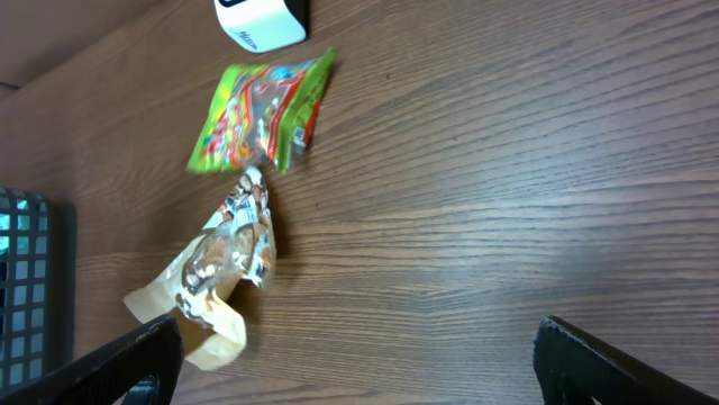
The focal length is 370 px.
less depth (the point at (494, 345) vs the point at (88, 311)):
The point at (494, 345)
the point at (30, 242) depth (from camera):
569mm
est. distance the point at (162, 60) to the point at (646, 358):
659mm
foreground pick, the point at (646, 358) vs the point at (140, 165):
The point at (646, 358)
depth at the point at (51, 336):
581mm
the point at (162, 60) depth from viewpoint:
545mm
